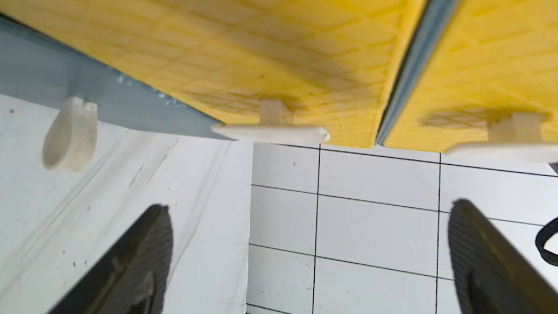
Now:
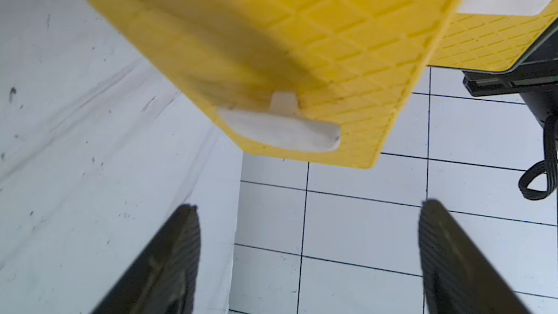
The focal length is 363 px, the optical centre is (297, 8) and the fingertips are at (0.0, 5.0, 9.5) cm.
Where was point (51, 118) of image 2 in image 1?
[17, 252]
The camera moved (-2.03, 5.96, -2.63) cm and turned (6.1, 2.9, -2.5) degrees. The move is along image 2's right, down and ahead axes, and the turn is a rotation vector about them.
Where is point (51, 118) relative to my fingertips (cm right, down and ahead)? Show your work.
In image 1: (17, 252)
Lens distortion: small
With the camera's turn undone = (17, 252) rotated by (-6.1, -2.9, 2.5) degrees = (-52, 311)
Shift in y = 311 - 118 = 193 px
Pixels from centre = 311 - 8 = 303 px
Depth = (focal length · move down - pixels from centre · move ahead) / shift = (363 · 5.96 - 303 · (-2.63)) / 193 = (2163.48 - (-796.89)) / 193 = 2960.37 / 193 = 15.3 cm
Right of the camera ≈ -10.4 cm
Down from the camera ≈ 4.4 cm
From the fingertips = (right, down, depth) - fingertips = (-10.4, 4.4, 15.3) - (0.0, 5.0, 9.5) = (-10.4, -0.6, 5.8) cm
Would closing now pinch that exact spot? no
